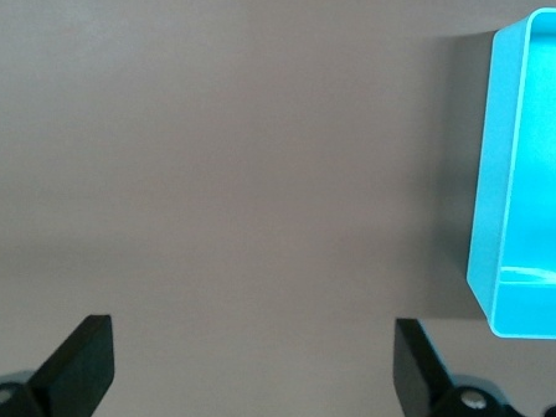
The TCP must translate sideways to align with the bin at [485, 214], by 8.7 inches right.
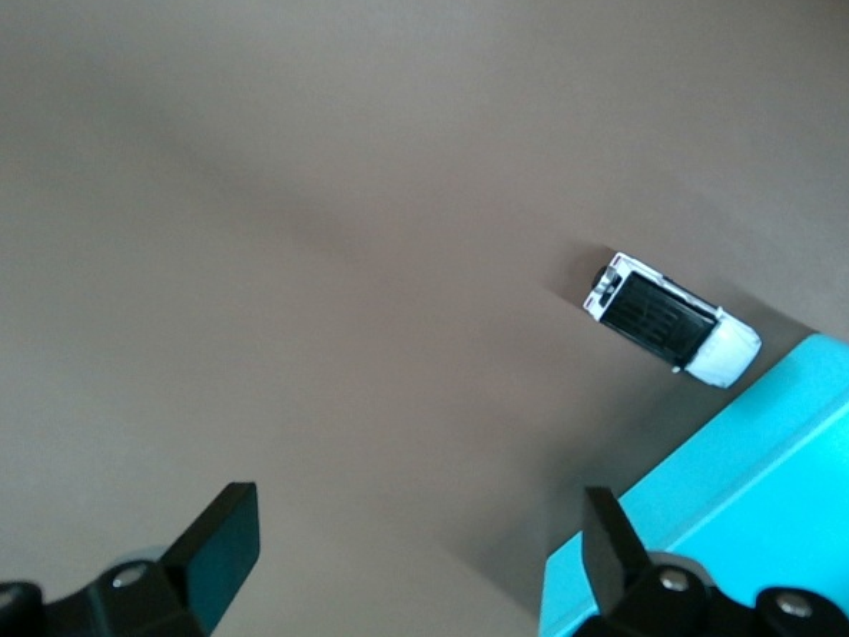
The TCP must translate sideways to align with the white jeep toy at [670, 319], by 5.9 inches right.
